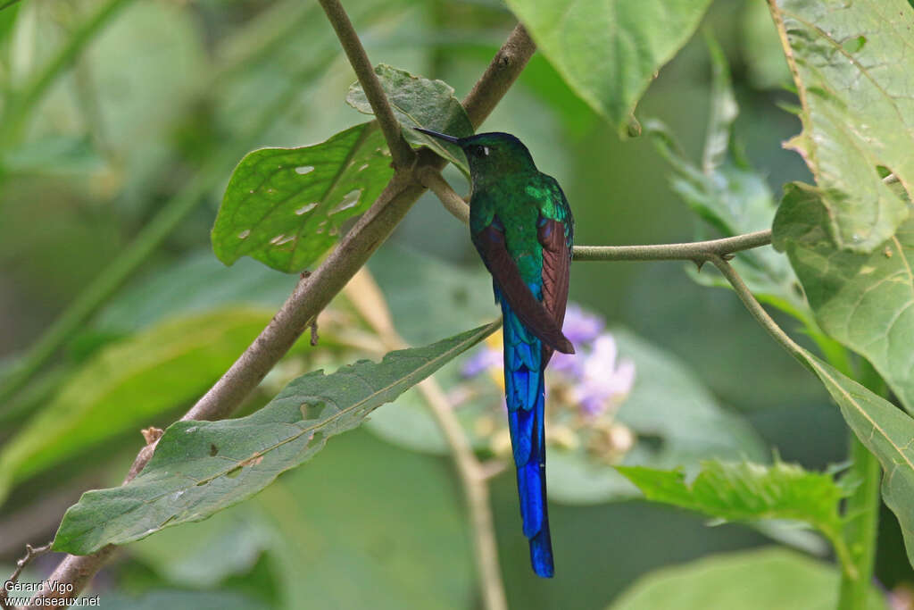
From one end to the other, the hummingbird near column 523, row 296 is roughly 17cm.
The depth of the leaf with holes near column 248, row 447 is 50cm.
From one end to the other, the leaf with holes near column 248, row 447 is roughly 18cm.
